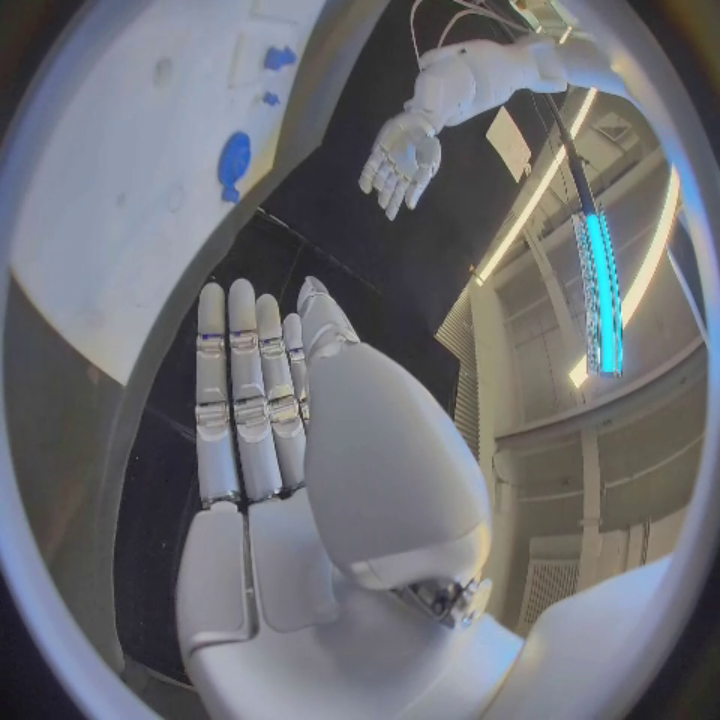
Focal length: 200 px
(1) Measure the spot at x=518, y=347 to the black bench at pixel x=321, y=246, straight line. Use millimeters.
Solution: Around 2801 mm, point to point.
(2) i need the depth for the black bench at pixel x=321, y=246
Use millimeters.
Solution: Around 966 mm.
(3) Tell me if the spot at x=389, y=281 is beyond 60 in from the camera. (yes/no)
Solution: No.
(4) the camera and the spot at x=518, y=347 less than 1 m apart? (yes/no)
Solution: No.
